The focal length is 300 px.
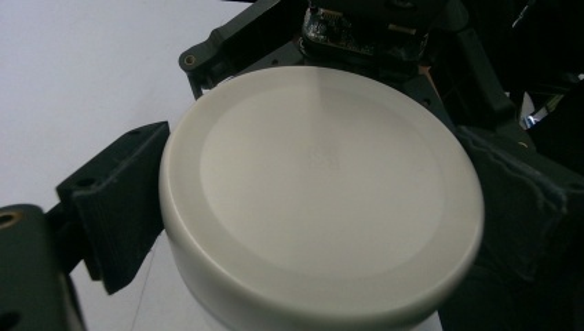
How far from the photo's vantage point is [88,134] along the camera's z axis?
273 mm

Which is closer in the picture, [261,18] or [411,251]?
[411,251]

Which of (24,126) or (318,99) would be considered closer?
(318,99)

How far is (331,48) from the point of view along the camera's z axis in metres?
0.11

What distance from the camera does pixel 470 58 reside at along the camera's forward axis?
116mm

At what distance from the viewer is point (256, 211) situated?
2.58 inches

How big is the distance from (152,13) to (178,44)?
0.302 feet

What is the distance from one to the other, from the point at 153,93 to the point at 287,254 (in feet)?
1.01

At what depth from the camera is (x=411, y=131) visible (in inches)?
3.33

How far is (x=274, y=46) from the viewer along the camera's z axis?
0.455 feet

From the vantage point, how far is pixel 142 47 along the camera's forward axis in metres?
0.36

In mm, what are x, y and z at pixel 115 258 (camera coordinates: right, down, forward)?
(-41, 21, 69)

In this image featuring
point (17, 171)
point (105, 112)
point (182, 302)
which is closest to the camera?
point (182, 302)

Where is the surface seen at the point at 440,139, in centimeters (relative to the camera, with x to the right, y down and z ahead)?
(4.2, -0.7, 8.4)

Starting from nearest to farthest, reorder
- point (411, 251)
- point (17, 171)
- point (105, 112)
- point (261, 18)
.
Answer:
point (411, 251) < point (261, 18) < point (17, 171) < point (105, 112)

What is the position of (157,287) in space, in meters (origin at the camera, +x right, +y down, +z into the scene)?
(-0.090, 0.081, 0.198)

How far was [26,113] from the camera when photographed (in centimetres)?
28.2

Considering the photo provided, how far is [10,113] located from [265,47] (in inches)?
11.44

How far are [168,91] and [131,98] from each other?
0.121 feet

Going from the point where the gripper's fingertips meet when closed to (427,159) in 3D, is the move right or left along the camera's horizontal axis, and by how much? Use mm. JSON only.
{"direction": "right", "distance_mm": 31}

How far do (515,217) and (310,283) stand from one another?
0.06m

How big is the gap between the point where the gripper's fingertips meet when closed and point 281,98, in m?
0.03

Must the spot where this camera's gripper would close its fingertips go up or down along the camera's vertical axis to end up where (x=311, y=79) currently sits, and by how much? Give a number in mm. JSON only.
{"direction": "up", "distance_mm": 22}

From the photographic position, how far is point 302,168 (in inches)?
2.89

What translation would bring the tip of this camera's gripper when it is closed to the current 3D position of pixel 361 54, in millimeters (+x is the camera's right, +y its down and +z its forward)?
(22, -38, 6)

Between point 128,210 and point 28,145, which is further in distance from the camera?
point 28,145

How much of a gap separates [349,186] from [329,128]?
19 millimetres
